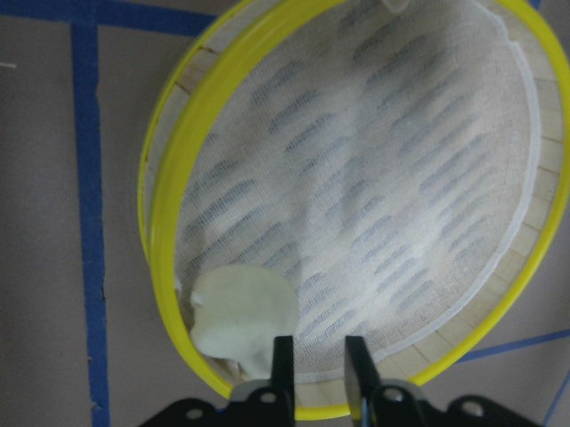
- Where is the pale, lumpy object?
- It is inside the yellow-rimmed container, on the patterned white lining.
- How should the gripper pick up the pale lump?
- Close the jaws gently around it, without catching the lining or hitting the rim.
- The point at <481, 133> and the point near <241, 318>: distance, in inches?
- about 6.5 inches
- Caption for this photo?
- Gripper above a lined, yellow-rimmed container
